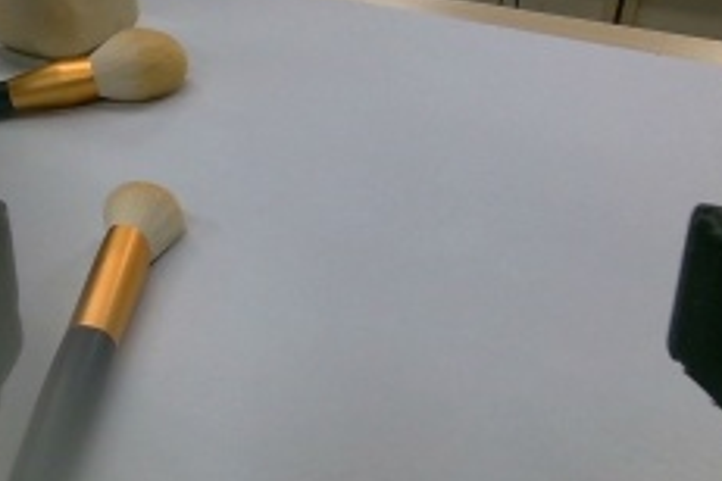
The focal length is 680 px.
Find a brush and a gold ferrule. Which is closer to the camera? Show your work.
Brush: pixel (135, 67), depth: about 36.3 cm
Gold ferrule: pixel (117, 276), depth: about 22.9 cm
Compare the depths: 22.9 < 36.3
Closer: gold ferrule
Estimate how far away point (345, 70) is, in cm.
40.4
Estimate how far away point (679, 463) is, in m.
0.182
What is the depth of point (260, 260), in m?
0.260
